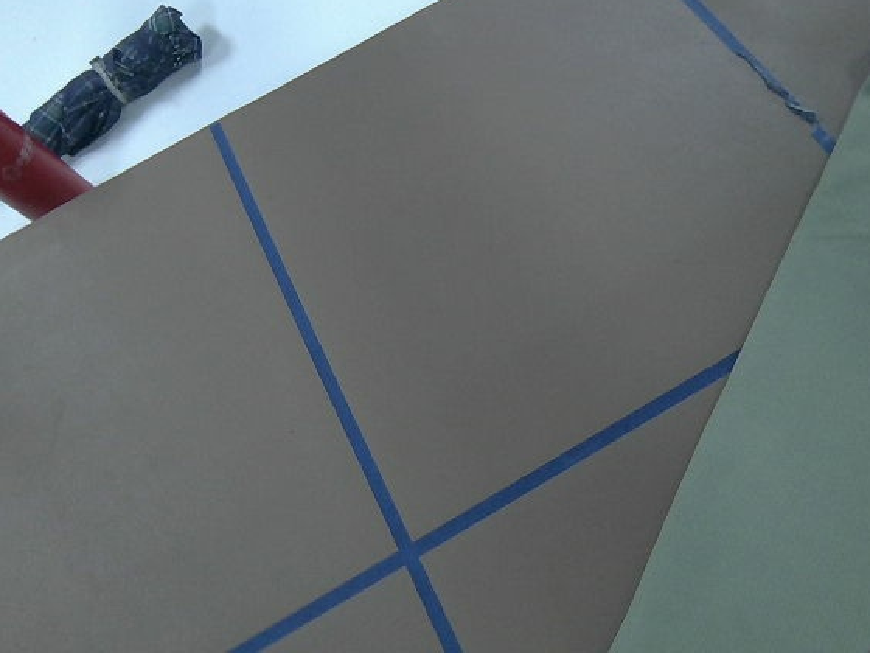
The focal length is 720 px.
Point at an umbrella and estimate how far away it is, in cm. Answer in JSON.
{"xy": [83, 112], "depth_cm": 76.3}
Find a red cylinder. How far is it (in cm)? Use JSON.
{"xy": [16, 170], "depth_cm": 64.3}
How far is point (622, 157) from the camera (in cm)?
55.3
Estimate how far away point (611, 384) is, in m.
0.487
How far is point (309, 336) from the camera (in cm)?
53.7
